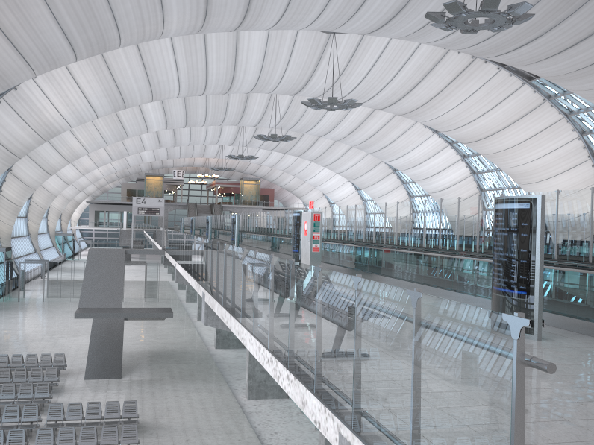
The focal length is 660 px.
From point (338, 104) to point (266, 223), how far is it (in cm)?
927

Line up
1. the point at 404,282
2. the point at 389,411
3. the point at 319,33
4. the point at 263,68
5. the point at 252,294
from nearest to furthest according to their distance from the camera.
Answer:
the point at 389,411 → the point at 252,294 → the point at 404,282 → the point at 319,33 → the point at 263,68

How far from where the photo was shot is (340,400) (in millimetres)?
4776

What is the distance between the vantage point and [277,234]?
1381 inches

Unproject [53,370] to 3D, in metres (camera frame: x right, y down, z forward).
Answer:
(-9.03, 5.47, 24.46)

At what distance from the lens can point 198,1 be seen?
2920cm

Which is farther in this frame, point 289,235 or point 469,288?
point 289,235

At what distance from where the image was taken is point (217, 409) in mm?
22594

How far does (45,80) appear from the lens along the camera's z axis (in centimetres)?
4160

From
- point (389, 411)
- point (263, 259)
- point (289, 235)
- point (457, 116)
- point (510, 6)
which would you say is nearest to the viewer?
point (389, 411)

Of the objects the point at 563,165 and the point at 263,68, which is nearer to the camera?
the point at 263,68

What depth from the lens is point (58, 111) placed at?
44453 millimetres

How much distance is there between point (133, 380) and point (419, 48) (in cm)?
3062

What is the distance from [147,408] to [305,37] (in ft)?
96.2

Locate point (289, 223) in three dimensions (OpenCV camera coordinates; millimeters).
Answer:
(-402, 78, 33904)

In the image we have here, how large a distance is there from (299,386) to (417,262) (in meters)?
9.27

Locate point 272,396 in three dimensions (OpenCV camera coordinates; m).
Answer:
(-0.90, 6.46, 24.55)

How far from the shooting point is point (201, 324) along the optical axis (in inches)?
1654

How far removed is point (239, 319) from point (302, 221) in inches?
420

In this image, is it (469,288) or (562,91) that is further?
(562,91)

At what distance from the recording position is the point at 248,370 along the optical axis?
2435 centimetres

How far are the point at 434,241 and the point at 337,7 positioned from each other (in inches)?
711

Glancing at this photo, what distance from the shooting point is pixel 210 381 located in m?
26.6
